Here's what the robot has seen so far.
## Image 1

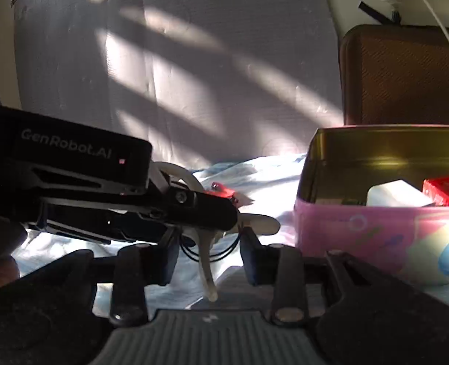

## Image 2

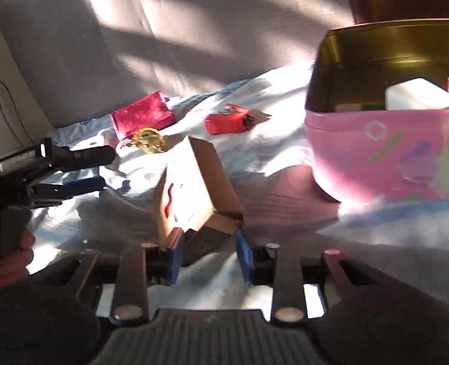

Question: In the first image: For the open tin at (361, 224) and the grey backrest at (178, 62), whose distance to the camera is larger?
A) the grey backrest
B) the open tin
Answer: A)

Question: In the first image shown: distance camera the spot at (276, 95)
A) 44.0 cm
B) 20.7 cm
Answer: A)

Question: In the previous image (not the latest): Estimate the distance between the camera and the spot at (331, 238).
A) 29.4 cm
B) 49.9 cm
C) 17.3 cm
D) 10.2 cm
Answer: C)

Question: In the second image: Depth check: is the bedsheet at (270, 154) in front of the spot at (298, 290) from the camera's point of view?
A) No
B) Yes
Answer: A)

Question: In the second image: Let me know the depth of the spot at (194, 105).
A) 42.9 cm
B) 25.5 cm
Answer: A)

